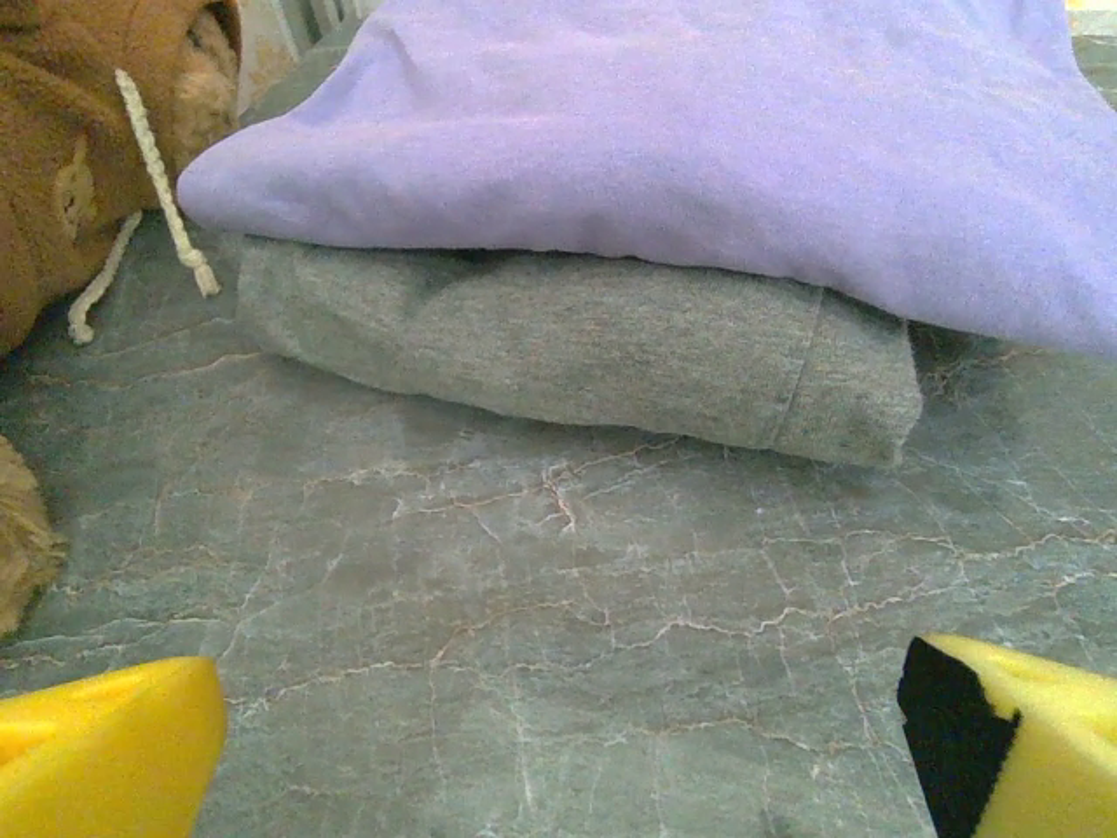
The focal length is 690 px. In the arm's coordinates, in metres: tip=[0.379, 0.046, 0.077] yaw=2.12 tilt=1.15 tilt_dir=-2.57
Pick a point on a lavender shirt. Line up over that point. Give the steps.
Lavender shirt: pixel (698, 157)
Spot straight below the gripper: (579, 786)
Error right in the image ≈ 0.033 m
Error up in the image ≈ 0.113 m
Image right, in the arm's axes = (cos(yaw), sin(yaw)) = (cos(2.12), sin(2.12)) = (-0.522, 0.853)
Image up, in the arm's axes = (-sin(yaw), cos(yaw)) = (-0.853, -0.522)
Move = error right × image right + error up × image up = 0.033 × (-0.522, 0.853) + 0.113 × (-0.853, -0.522) = (-0.114, -0.031) m
New position = tip + move = (0.379, 0.046) + (-0.114, -0.031) = (0.265, 0.015) m
Distance to move = √((-0.114)² + (-0.031)²) = 0.118 m
Lined up already (within 0.02 m)? 0.118 ≥ 0.02, so no
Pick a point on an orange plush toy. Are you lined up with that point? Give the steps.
Orange plush toy: pixel (88, 157)
Spot straight below the gripper: (579, 786)
Error right in the image ≈ -0.164 m
Error up in the image ≈ 0.185 m
Image right, in the arm's axes = (cos(yaw), sin(yaw)) = (cos(2.12), sin(2.12)) = (-0.522, 0.853)
Image up, in the arm's axes = (-sin(yaw), cos(yaw)) = (-0.853, -0.522)
Move = error right × image right + error up × image up = -0.164 × (-0.522, 0.853) + 0.185 × (-0.853, -0.522) = (-0.072, -0.236) m
New position = tip + move = (0.379, 0.046) + (-0.072, -0.236) = (0.307, -0.190) m
Distance to move = √((-0.072)² + (-0.236)²) = 0.247 m
Lined up (within 0.02 m)? 0.247 ≥ 0.02, so no
